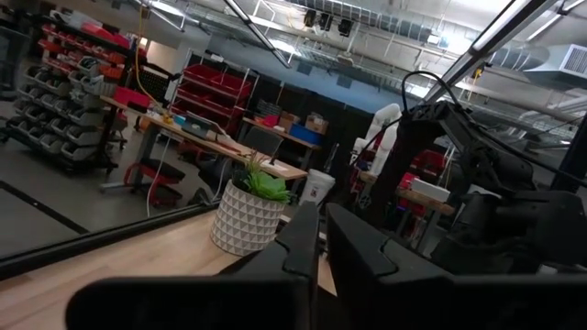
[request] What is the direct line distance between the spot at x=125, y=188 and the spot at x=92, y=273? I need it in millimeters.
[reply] 2778 millimeters.
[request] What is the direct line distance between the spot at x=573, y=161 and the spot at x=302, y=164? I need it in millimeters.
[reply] 4137 millimeters.
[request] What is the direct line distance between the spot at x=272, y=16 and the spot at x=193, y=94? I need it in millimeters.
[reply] 1779 millimeters.
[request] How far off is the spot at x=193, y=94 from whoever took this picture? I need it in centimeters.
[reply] 485.3 centimeters.
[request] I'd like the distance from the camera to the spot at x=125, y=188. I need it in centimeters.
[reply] 279.4 centimeters.
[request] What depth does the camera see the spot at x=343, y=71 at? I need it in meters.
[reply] 5.143 meters.
